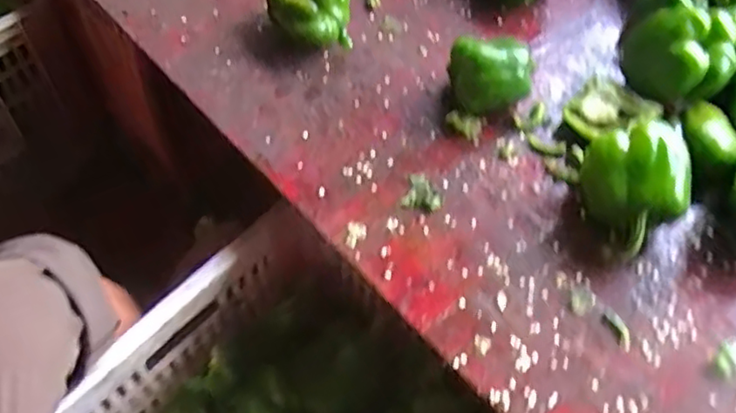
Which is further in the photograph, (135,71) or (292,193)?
(135,71)

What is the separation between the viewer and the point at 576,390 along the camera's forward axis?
49.4 centimetres

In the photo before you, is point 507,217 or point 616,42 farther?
point 616,42

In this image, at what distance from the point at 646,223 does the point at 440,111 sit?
0.698 ft

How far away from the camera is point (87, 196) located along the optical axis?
0.993 meters

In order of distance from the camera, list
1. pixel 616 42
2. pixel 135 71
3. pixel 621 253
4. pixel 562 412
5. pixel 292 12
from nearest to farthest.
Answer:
pixel 562 412 < pixel 621 253 < pixel 292 12 < pixel 616 42 < pixel 135 71

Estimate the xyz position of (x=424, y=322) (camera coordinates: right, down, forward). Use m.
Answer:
(0.044, 0.091, 0.525)

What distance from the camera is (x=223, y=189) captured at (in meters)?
1.028

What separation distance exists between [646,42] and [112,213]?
0.776 m

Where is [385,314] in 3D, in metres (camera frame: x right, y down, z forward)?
(0.018, 0.108, 0.665)

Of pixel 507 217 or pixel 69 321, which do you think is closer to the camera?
pixel 69 321

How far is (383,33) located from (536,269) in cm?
30.3

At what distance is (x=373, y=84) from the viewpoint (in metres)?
0.661

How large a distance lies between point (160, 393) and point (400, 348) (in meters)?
0.245

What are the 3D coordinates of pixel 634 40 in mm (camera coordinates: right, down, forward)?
(264, -165, 670)

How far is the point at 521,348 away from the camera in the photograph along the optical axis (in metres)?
0.513

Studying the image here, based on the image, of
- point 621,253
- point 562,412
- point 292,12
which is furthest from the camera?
point 292,12

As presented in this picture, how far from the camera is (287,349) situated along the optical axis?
669mm

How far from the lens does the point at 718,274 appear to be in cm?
55.5

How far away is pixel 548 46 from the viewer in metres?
0.714

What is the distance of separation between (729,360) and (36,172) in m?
0.880

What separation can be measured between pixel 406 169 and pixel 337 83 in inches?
4.86

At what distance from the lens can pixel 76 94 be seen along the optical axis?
93.4cm
